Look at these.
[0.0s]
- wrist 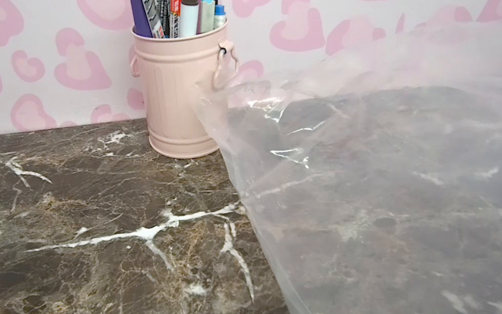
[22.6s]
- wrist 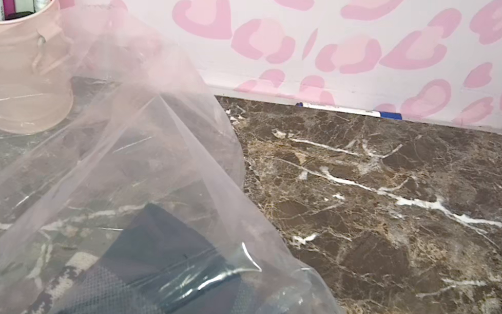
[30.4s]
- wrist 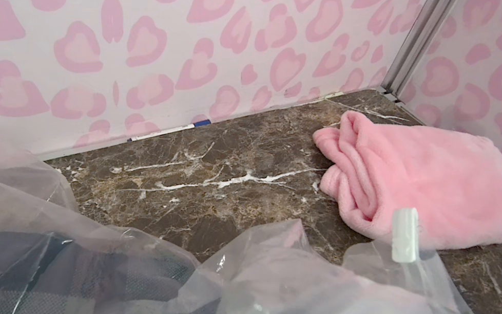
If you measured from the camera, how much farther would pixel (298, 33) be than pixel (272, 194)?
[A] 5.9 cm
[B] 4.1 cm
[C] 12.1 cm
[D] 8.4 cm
C
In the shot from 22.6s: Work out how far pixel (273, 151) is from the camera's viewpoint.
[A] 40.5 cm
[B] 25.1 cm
A
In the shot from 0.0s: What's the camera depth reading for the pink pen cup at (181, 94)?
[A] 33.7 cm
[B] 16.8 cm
A
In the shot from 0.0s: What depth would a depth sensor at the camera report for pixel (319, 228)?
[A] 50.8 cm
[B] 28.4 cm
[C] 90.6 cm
B
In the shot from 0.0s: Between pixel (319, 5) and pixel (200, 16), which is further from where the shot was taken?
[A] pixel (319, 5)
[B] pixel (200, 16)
A
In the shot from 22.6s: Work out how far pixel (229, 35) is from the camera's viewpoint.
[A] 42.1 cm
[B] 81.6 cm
A
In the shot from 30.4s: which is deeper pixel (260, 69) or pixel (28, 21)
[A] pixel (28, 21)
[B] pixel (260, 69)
B
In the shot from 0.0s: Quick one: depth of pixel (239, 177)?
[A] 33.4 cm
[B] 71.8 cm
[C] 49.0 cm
A
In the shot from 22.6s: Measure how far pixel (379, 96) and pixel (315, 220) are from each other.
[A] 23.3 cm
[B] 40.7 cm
A
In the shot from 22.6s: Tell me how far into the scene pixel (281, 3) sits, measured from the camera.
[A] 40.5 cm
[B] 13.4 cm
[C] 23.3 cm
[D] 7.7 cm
A
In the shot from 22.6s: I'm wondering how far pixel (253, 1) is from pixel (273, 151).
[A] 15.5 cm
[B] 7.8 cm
A
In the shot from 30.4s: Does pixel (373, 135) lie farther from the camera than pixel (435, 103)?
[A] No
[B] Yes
A
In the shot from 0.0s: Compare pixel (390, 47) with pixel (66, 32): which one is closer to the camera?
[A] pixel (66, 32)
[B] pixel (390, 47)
A
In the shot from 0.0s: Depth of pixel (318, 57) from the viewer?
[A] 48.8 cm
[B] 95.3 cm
A
